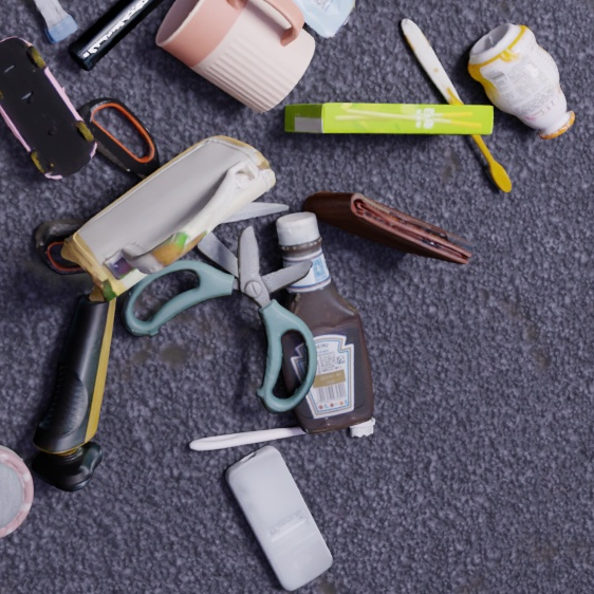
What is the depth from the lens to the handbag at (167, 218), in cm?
73.3
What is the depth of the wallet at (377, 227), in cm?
84.1
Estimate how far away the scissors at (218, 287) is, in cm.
83.4
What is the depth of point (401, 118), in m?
0.825
